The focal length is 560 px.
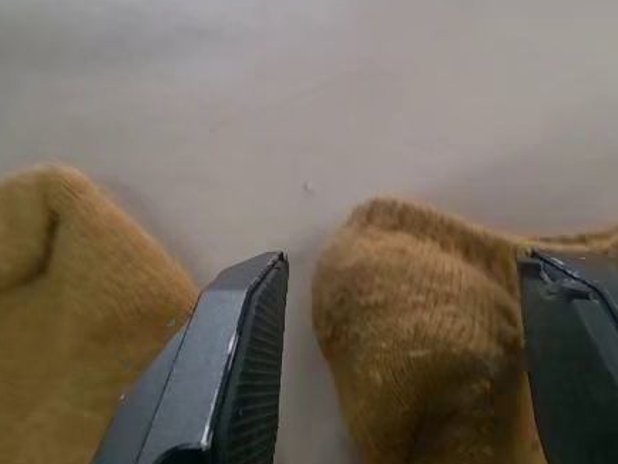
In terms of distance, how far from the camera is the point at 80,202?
11.9cm

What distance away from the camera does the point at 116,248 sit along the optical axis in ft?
0.373

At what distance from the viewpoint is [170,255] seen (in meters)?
0.121

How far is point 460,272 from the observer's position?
10.1cm

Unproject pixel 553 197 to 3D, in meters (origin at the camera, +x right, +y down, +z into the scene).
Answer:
(0.053, -0.008, 0.117)

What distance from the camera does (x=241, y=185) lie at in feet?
0.437

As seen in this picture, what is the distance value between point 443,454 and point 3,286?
87 mm

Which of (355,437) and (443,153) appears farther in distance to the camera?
(443,153)

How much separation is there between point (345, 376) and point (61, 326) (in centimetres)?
5.5

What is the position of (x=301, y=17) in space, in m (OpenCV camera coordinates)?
(-0.002, -0.062, 0.161)

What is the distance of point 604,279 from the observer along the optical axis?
0.247ft

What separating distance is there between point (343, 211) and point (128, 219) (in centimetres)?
4.6

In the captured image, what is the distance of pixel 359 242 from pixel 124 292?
4.5 centimetres

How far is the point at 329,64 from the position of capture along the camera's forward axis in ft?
0.497

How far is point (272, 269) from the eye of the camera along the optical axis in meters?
0.097

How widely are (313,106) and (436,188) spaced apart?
0.135 feet

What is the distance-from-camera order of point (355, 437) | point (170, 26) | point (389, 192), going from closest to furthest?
point (355, 437)
point (389, 192)
point (170, 26)

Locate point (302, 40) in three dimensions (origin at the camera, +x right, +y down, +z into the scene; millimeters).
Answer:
(-2, -54, 157)

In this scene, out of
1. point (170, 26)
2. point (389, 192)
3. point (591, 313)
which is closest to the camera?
point (591, 313)

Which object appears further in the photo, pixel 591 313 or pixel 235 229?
pixel 235 229

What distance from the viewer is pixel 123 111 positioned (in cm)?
14.9

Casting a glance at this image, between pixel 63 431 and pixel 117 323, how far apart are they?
2.0cm

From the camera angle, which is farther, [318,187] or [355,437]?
[318,187]
